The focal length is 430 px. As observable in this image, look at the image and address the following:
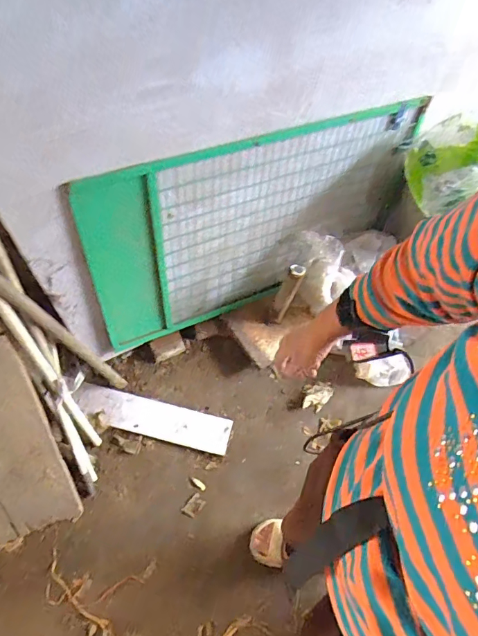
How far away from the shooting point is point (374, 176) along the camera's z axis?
135.5 cm

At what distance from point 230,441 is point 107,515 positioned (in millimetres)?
410

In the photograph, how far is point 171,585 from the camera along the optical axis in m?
1.132

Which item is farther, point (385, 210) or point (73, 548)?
point (385, 210)

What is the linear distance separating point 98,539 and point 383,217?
1.321 m

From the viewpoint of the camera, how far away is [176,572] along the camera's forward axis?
1150mm

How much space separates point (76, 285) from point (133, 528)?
0.700m

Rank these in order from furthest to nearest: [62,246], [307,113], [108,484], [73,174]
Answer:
[307,113], [108,484], [62,246], [73,174]

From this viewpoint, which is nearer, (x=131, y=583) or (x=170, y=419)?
(x=131, y=583)

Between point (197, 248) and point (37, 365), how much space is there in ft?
1.749

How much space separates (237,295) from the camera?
57.12 inches

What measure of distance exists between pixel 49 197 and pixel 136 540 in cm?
93.4

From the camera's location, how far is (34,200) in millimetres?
892

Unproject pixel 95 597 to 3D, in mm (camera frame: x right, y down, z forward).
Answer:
(-376, 736, 1092)

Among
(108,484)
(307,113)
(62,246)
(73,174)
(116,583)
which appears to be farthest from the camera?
(307,113)

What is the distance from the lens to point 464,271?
32.2 cm

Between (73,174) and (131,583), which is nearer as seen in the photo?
(73,174)

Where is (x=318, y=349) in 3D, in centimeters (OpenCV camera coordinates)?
(11.6, 4.7, 63.2)

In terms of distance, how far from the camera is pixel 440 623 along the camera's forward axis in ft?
0.819

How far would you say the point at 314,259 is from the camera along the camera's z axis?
1313 mm

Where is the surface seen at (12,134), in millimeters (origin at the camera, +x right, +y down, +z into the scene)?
(-426, -345, 790)

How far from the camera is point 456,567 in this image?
0.230 metres

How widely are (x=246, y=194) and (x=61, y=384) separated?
28.31 inches
